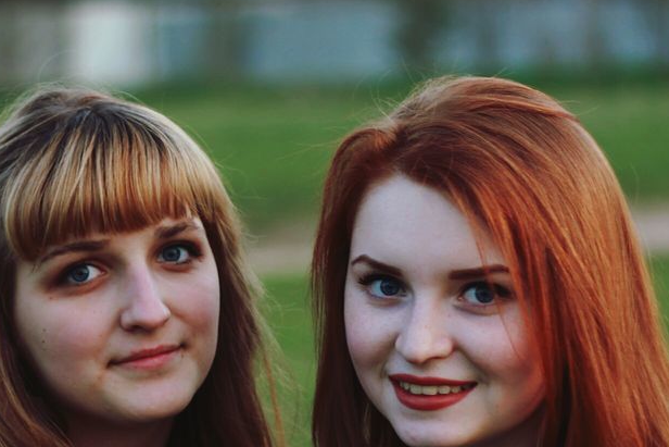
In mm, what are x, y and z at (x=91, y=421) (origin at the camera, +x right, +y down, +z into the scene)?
(-390, 317, 2312)

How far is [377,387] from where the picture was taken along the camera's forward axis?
2.07 m

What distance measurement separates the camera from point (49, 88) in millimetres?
2462

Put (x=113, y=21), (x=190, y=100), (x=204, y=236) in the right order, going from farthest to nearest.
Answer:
1. (x=113, y=21)
2. (x=190, y=100)
3. (x=204, y=236)

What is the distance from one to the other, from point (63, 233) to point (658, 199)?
520 inches

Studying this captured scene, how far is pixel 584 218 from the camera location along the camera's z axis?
1965mm

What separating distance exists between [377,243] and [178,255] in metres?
0.41

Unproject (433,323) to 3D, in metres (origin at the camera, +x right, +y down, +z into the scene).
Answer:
(0.13, 0.14, 1.97)

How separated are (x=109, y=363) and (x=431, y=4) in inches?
1159

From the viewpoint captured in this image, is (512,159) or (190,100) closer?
(512,159)

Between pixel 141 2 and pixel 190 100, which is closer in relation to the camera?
pixel 190 100

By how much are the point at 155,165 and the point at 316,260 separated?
0.29m

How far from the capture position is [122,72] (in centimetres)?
3418

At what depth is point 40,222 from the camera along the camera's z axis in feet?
7.10

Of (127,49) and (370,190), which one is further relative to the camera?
(127,49)

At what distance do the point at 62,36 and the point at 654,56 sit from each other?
1309 centimetres

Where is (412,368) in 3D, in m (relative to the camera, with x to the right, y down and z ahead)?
(0.11, 0.20, 2.00)

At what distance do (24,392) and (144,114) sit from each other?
1.56ft

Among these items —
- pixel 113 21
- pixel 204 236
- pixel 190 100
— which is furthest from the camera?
pixel 113 21

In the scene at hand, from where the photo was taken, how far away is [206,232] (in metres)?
2.41

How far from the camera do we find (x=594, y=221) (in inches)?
77.8

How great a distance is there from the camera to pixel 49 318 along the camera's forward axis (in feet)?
7.19

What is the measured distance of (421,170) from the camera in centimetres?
200
